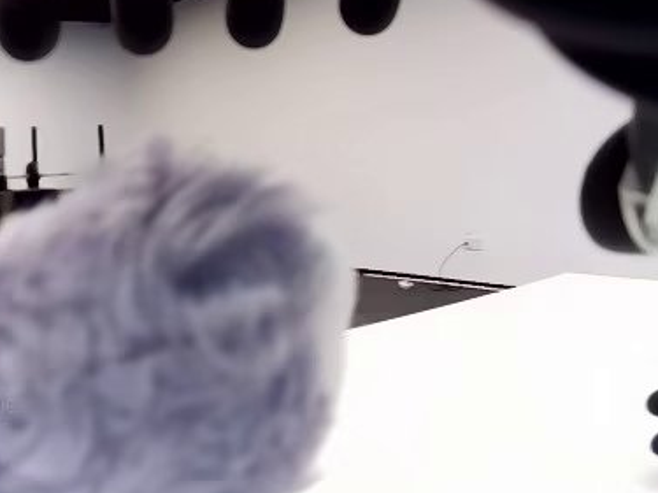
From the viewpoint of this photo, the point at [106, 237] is 78 millimetres away.
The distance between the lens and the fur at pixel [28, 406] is 72 millimetres.
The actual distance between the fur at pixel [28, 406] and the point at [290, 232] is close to 34 millimetres.
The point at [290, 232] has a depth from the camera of 79 millimetres.
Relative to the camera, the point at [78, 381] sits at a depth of 73 millimetres.
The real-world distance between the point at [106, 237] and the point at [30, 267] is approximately 10 millimetres.
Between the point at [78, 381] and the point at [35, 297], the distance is 11 millimetres.
